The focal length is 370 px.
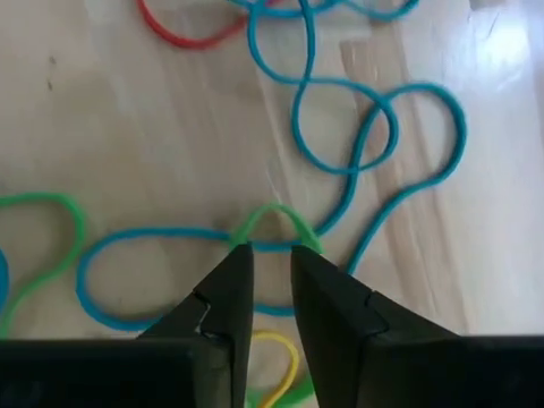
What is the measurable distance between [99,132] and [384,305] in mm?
85

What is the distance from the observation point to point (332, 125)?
0.403 ft

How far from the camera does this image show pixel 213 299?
0.070m

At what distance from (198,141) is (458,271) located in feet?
0.357

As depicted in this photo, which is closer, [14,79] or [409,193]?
[14,79]

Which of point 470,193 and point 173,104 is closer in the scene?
point 173,104

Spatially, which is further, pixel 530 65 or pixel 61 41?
pixel 530 65

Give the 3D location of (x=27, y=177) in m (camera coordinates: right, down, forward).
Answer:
(-0.066, -0.007, 0.095)

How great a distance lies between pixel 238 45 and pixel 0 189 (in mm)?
78

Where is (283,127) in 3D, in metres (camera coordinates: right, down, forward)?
(0.004, -0.024, 0.117)

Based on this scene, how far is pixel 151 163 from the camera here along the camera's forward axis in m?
0.105

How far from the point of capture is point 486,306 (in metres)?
0.151

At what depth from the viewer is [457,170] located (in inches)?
5.56

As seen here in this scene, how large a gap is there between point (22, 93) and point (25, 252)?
0.140ft

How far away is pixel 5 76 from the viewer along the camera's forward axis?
9.1 cm

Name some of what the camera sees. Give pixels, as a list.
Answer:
- green band (305, 232)

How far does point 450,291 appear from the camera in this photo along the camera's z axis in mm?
145

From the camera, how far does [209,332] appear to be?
0.058 metres
